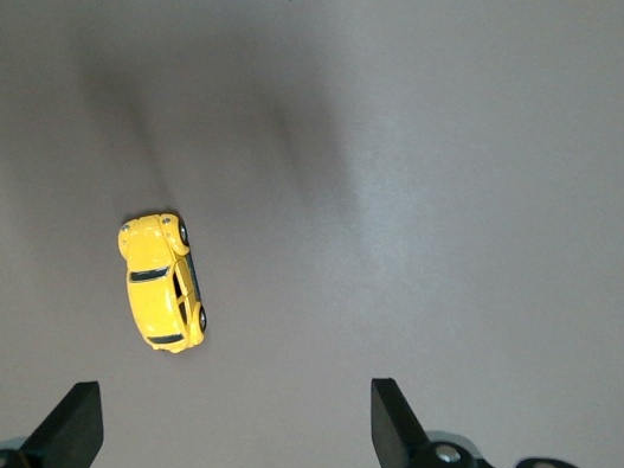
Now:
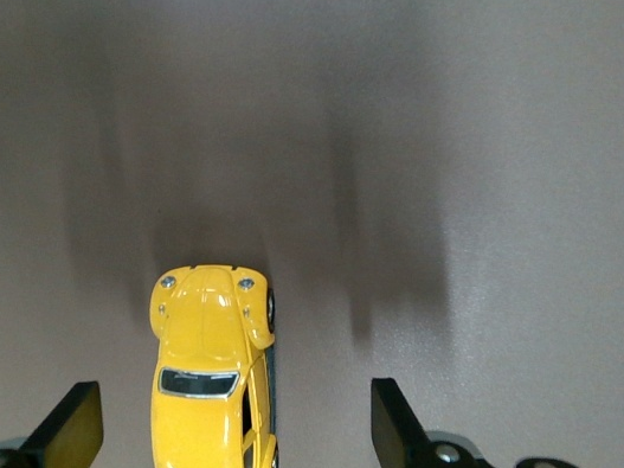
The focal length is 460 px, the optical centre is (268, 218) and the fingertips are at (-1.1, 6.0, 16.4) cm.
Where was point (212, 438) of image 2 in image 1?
[160, 299]
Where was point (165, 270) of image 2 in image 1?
[123, 222]
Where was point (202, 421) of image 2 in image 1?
[154, 292]
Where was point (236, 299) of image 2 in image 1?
[162, 230]
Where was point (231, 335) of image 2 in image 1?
[162, 249]
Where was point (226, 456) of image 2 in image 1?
[169, 307]
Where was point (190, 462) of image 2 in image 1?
[151, 313]
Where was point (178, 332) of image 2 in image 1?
[135, 252]
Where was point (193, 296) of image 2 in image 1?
[140, 233]
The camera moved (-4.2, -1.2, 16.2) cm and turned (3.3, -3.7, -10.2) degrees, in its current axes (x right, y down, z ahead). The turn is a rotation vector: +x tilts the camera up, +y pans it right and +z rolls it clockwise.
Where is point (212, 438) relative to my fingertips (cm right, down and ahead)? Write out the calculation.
In image 1: (160, 299)
Lens distortion: small
Corrected for the turn = (160, 299) rotated by (-3.3, 3.7, 10.2) degrees = (175, 307)
Parallax in y = 307 - 438 = -131 px
Pixels from centre = 307 - 218 = 89 px
Depth = (focal length * move down - pixels from centre * move ahead) / parallax = (460 * (-1.2) - 89 * 16.2) / (-131) = (-552 - 1441.8) / (-131) = -1993.8 / (-131) = 15.2 cm
Right of the camera = (x - centre x) * depth / focal length = (212 - 268) * 15.2 / 460 = -1.9 cm
Down from the camera = (y - centre y) * depth / focal length = (438 - 218) * 15.2 / 460 = 7.3 cm
From the fingertips = (right, down, depth) - fingertips = (-1.9, 7.3, 15.2) - (-1.1, 6.0, 16.4) = (-0.8, 1.3, -1.2) cm
Is that point where the fingertips would close? maybe
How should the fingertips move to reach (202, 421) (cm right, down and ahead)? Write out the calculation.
In image 1: (154, 292)
Lens distortion: small
Corrected for the turn = (154, 292) rotated by (-3.3, 3.7, 10.2) degrees = (170, 299)
Parallax in y = 299 - 421 = -122 px
Pixels from centre = 299 - 218 = 81 px
Depth = (focal length * move down - pixels from centre * move ahead) / parallax = (460 * (-1.2) - 81 * 16.2) / (-122) = (-552 - 1312.2) / (-122) = -1864.2 / (-122) = 15.3 cm
Right of the camera = (x - centre x) * depth / focal length = (202 - 268) * 15.3 / 460 = -2.2 cm
Down from the camera = (y - centre y) * depth / focal length = (421 - 218) * 15.3 / 460 = 6.8 cm
From the fingertips = (right, down, depth) - fingertips = (-2.2, 6.8, 15.3) - (-1.1, 6.0, 16.4) = (-1.1, 0.8, -1.1) cm
Is that point where the fingertips would close? yes
